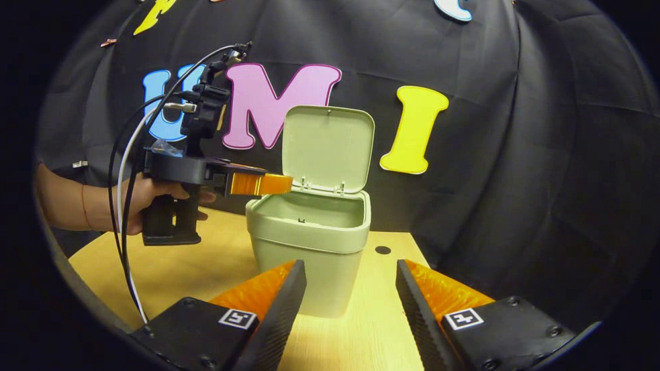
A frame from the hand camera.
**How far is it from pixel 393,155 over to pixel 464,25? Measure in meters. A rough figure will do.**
0.58 meters

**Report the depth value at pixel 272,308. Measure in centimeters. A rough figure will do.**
I'd estimate 9 centimeters.

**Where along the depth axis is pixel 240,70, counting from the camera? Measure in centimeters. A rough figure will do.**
Approximately 52 centimeters.

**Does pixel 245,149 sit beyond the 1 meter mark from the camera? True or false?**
False

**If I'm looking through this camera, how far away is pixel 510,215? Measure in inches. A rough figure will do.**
Roughly 22 inches from the viewpoint.

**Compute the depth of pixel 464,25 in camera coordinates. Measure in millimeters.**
It's roughly 398 millimeters from the lens.

